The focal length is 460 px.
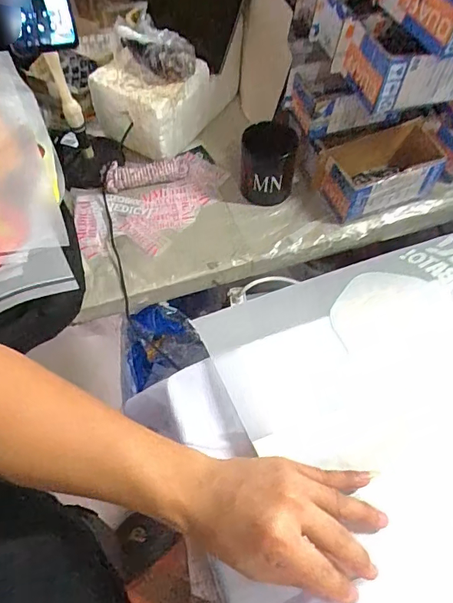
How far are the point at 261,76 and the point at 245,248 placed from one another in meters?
0.392

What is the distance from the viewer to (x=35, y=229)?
542 mm

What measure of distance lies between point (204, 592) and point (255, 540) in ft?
3.086

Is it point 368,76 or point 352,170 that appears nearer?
point 368,76

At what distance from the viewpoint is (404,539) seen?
389 millimetres

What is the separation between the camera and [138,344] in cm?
73.7

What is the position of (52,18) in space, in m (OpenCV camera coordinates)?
(-0.198, -0.322, 0.525)

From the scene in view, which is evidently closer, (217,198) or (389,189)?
(389,189)

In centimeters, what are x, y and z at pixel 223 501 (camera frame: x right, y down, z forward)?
(-0.2, 14.1, 32.4)

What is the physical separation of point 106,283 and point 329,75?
42.6cm

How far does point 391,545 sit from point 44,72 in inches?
31.72

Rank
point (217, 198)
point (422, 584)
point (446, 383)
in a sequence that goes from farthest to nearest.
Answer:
point (217, 198)
point (446, 383)
point (422, 584)

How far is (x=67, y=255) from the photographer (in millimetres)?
552

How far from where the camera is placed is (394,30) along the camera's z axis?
56.1cm

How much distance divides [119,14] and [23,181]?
0.672 m

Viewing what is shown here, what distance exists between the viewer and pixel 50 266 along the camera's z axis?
0.520 metres

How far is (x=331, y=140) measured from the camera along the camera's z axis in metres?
0.691

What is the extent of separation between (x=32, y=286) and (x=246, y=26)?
0.543m

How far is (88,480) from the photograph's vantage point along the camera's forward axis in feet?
1.066

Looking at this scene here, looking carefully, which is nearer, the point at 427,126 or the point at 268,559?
the point at 268,559

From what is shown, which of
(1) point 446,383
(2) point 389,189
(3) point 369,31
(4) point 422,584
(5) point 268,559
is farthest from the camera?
(2) point 389,189

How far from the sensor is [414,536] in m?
0.391

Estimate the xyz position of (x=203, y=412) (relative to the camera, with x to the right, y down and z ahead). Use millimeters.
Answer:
(-21, 105, 437)
